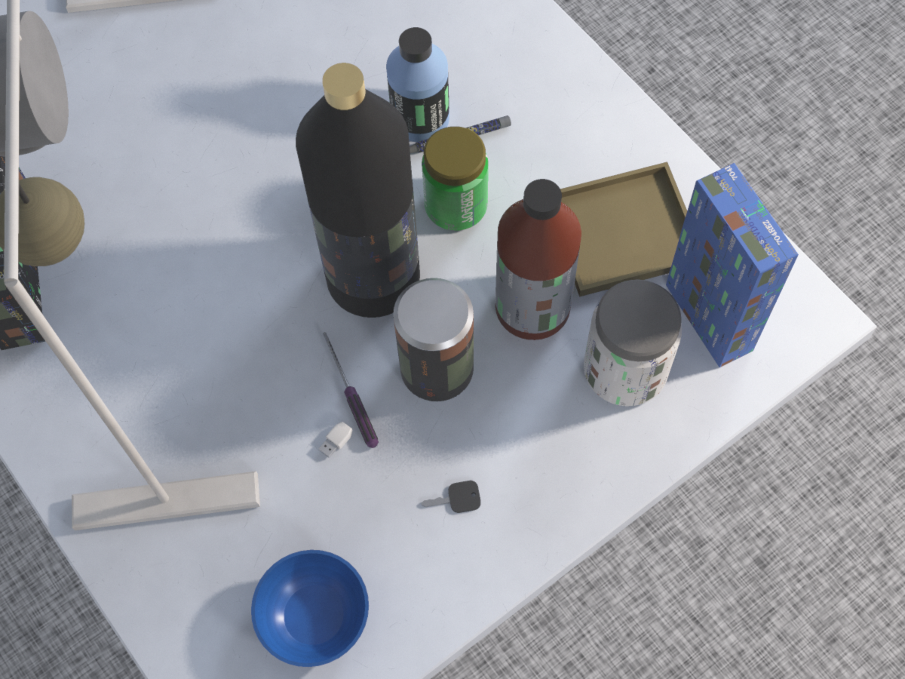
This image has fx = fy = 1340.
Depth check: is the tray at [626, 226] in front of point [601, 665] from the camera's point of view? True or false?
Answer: true
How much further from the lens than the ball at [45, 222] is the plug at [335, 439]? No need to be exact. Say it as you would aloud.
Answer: thirty-five centimetres
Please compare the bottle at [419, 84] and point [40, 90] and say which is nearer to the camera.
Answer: point [40, 90]
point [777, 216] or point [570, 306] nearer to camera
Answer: point [570, 306]
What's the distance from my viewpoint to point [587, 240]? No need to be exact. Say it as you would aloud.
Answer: one hundred twenty-six centimetres
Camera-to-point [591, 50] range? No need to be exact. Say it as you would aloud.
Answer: one hundred thirty-five centimetres
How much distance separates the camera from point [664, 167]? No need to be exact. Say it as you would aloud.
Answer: one hundred twenty-eight centimetres
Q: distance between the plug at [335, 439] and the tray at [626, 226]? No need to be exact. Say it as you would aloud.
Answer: thirty-four centimetres
